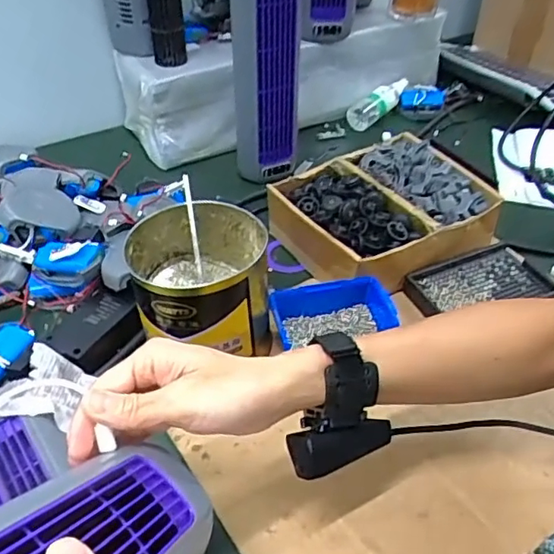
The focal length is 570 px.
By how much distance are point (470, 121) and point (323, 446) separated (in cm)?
73.8

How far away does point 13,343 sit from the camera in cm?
54.6

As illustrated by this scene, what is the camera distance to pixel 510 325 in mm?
400

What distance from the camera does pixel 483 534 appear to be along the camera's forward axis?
0.422 m

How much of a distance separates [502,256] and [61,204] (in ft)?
1.633

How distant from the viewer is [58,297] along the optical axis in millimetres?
587

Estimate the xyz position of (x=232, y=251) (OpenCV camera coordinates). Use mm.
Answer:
(-43, -25, 561)

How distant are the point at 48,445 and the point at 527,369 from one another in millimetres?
351

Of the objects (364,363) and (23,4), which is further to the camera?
(23,4)

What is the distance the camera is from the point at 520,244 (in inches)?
26.35

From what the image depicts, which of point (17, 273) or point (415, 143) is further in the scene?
point (415, 143)

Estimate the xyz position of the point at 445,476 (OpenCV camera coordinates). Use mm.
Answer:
(134, 159, 457)

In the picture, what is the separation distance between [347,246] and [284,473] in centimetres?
23.2

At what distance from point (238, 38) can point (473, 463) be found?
605mm

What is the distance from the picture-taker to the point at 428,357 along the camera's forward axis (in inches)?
14.95

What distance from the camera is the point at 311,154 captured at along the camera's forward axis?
0.858 metres

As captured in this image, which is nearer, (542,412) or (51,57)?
(542,412)

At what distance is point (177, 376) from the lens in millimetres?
338

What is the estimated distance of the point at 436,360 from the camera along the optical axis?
0.382 meters

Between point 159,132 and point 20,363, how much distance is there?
38.2 centimetres

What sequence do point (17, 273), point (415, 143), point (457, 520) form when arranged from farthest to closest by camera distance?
point (415, 143) → point (17, 273) → point (457, 520)

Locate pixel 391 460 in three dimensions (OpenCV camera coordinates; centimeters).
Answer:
(9.2, 14.8, 46.1)

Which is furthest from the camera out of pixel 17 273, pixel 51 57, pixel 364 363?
pixel 51 57
